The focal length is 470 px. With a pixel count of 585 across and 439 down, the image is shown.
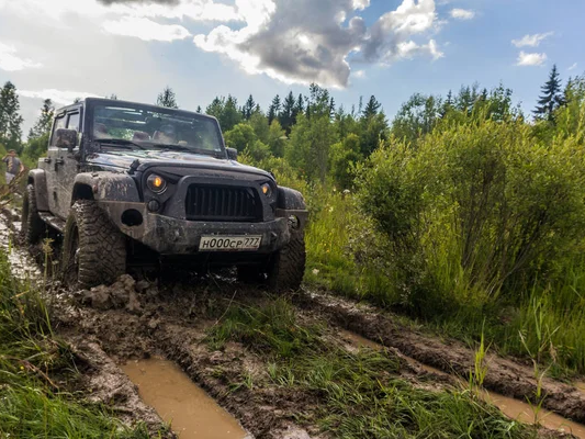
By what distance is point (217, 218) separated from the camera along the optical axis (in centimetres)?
379

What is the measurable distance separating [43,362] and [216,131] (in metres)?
3.56

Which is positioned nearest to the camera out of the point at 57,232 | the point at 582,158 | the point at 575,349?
the point at 575,349

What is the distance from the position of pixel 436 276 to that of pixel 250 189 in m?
1.75

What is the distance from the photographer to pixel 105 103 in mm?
4859

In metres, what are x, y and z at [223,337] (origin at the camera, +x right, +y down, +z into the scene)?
(-0.45, 0.77, 3.08)

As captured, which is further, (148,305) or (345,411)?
(148,305)

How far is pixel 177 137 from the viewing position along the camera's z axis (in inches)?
197

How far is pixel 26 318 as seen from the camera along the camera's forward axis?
274 cm

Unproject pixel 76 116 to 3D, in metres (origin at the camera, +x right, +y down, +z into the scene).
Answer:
(-2.32, -1.10, 5.00)

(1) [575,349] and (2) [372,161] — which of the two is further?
(2) [372,161]

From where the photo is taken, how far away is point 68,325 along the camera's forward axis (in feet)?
10.1

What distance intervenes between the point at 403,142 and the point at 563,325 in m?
2.00

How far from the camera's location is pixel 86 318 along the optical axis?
3.21m

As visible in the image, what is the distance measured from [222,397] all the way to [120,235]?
186cm

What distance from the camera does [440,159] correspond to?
13.6 ft

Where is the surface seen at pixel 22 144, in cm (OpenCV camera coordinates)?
(-3299, -919, 5662)

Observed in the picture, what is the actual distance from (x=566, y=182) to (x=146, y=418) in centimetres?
356

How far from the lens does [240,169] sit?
400 centimetres

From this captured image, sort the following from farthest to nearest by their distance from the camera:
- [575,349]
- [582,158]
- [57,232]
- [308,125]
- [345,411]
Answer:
[308,125]
[57,232]
[582,158]
[575,349]
[345,411]

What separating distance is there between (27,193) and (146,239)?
370cm

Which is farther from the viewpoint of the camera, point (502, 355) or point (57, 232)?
point (57, 232)

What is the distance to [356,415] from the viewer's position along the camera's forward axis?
2132mm
